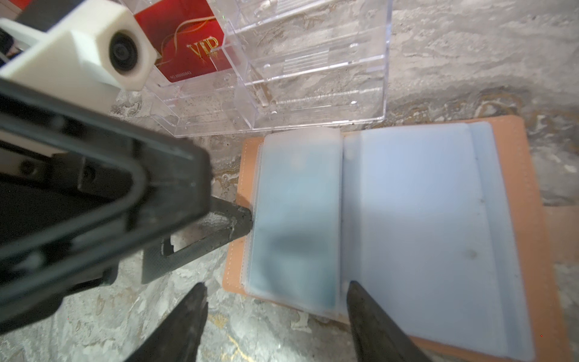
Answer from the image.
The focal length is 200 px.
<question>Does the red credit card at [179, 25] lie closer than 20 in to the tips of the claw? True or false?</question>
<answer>True.</answer>
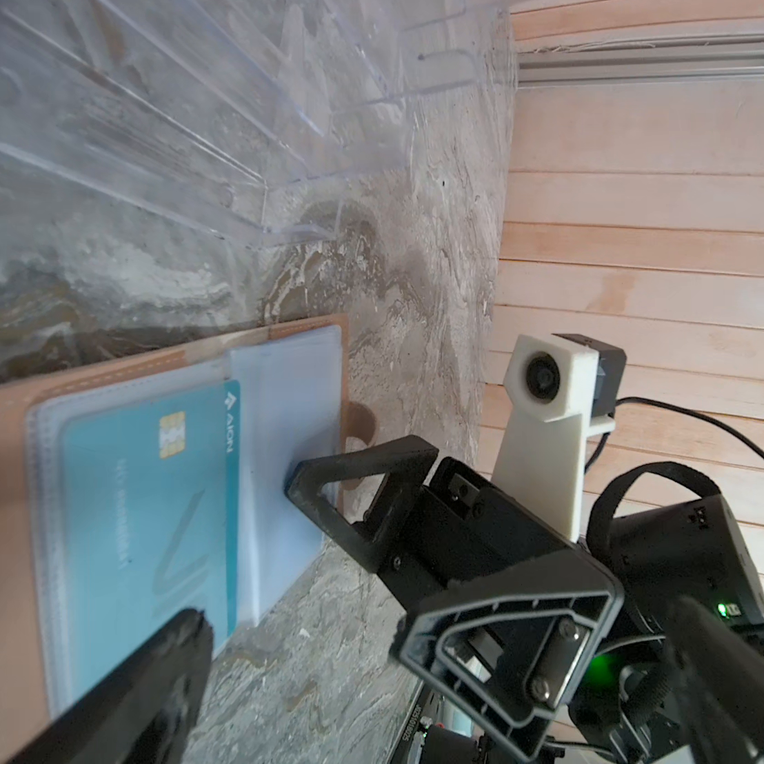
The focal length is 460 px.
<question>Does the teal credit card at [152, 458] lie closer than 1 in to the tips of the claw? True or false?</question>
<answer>False.</answer>
